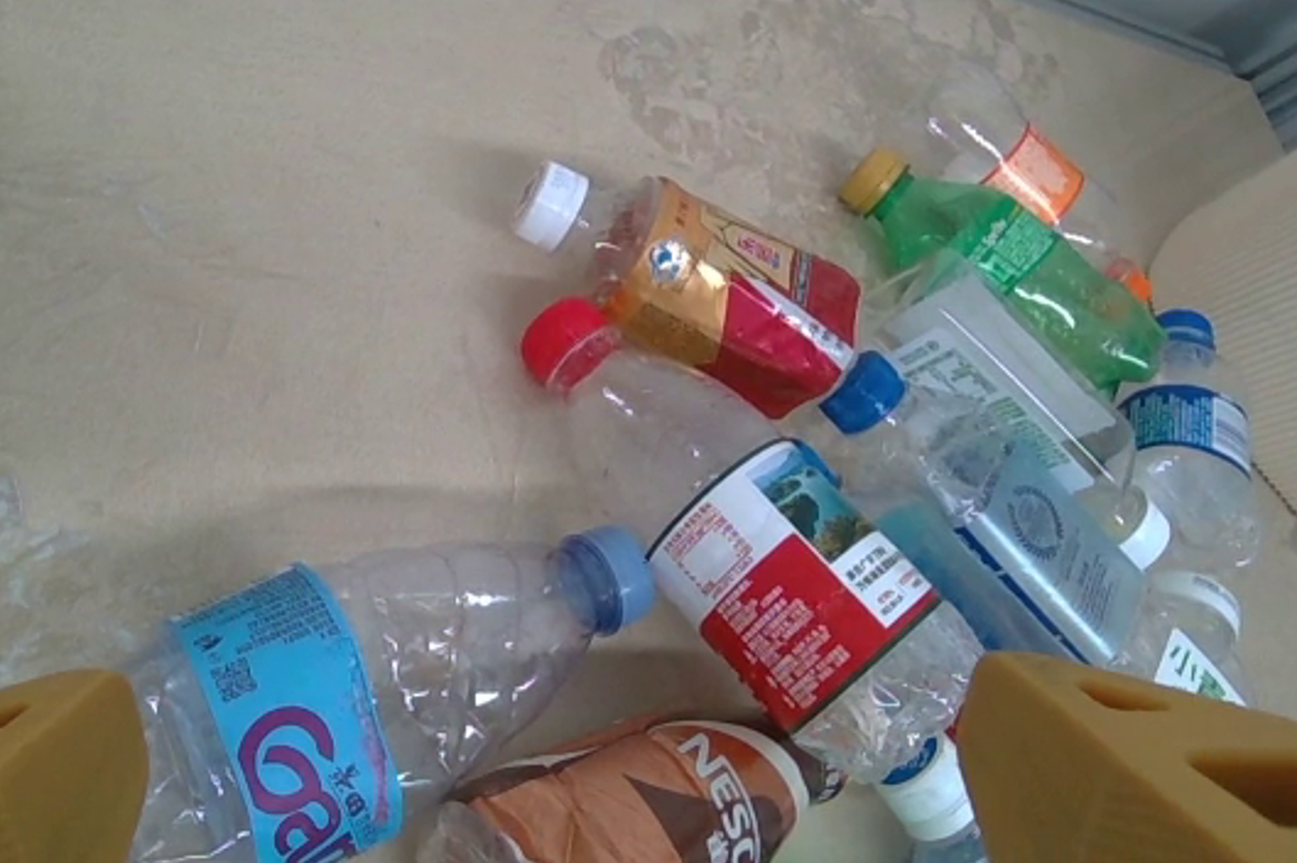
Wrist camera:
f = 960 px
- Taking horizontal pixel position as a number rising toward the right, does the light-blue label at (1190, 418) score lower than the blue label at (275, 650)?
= no
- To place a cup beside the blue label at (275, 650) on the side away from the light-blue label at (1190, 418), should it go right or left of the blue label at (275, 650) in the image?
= left
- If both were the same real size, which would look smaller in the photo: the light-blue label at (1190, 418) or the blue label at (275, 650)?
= the light-blue label
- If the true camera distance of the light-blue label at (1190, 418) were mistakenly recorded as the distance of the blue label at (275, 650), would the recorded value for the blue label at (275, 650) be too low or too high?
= too high
